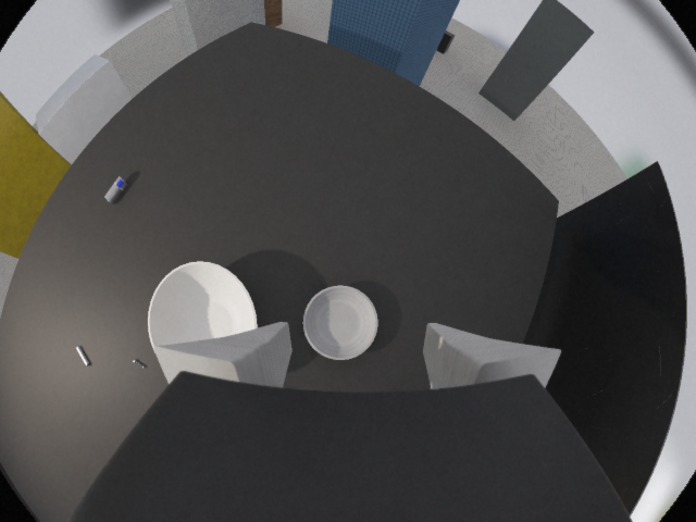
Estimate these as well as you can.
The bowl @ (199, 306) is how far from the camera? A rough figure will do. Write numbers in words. Twelve inches
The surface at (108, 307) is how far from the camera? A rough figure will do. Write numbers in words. Eleven inches
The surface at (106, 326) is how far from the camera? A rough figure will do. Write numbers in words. Eleven inches
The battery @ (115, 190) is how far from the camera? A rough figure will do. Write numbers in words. Twelve inches
